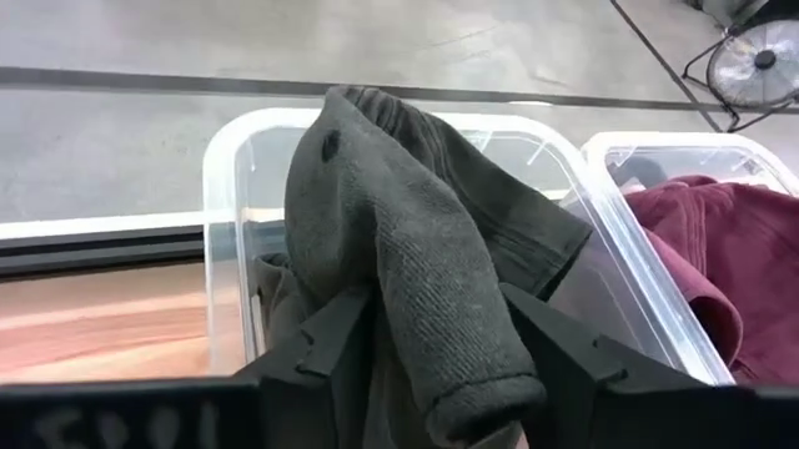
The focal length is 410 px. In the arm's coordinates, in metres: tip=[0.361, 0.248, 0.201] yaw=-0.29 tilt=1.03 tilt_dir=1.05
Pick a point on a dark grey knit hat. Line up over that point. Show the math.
Dark grey knit hat: pixel (400, 213)
Where the gripper would land: (440, 298)
Offset right in the image ~ -0.021 m
Offset up in the image ~ 0.005 m
Image right, in the arm's axes = (cos(yaw), sin(yaw)) = (cos(-0.29), sin(-0.29)) = (0.958, -0.286)
Image up, in the arm's axes = (-sin(yaw), cos(yaw)) = (0.286, 0.958)
Move = offset right * image right + offset up * image up = -0.021 * (0.958, -0.286) + 0.005 * (0.286, 0.958) = (-0.019, 0.011) m
Target = tip + move = (0.361, 0.248) + (-0.019, 0.011) = (0.342, 0.259) m
Distance to move = sqrt((-0.019)**2 + 0.011**2) = 0.022 m
Already lined up (within 0.02 m)? 0.022 >= 0.02, so no
